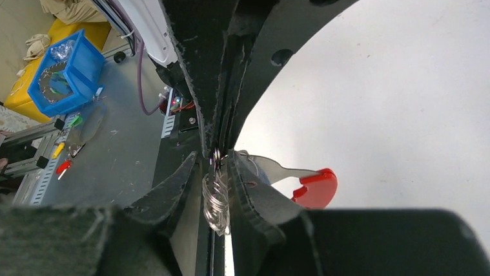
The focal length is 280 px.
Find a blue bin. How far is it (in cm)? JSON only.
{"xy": [86, 59], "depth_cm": 84.2}
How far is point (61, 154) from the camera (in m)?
0.74
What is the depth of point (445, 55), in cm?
41.8
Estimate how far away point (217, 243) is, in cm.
41.9
